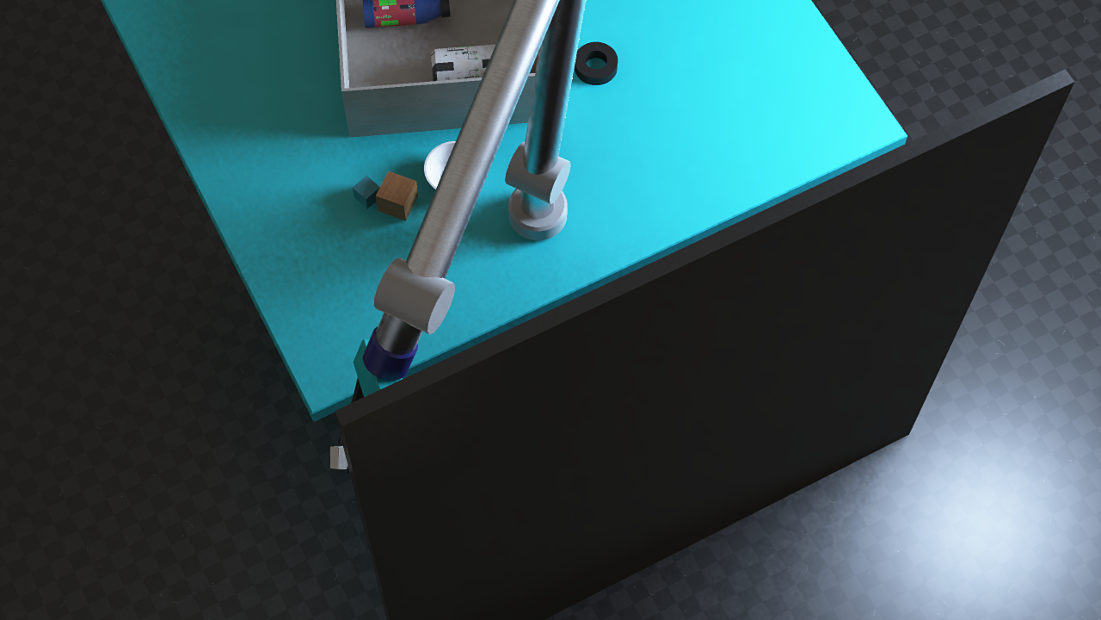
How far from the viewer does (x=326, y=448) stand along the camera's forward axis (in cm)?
316.2

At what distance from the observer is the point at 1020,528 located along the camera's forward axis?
3.106m

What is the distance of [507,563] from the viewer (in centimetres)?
268.4

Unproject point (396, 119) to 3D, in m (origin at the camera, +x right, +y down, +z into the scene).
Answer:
(-0.219, -0.270, 2.618)

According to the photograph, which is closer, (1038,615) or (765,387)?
(765,387)

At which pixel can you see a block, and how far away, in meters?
[365, 191], 2.578 meters

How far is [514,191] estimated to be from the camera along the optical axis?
2572 mm

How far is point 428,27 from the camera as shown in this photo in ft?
8.957

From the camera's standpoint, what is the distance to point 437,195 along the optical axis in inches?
80.16

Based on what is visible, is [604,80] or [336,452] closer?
[336,452]

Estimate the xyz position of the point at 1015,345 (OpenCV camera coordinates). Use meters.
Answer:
(0.818, 0.063, 3.256)

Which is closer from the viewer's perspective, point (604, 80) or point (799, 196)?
point (799, 196)

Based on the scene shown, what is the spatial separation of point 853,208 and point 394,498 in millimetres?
653

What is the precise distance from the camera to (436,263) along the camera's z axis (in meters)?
2.020

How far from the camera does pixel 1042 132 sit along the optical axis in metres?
2.284

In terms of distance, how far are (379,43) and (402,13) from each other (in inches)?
2.28

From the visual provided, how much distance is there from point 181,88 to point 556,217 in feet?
1.946

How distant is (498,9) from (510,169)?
1.255 ft

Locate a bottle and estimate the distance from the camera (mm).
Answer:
(402, 12), 2696 mm
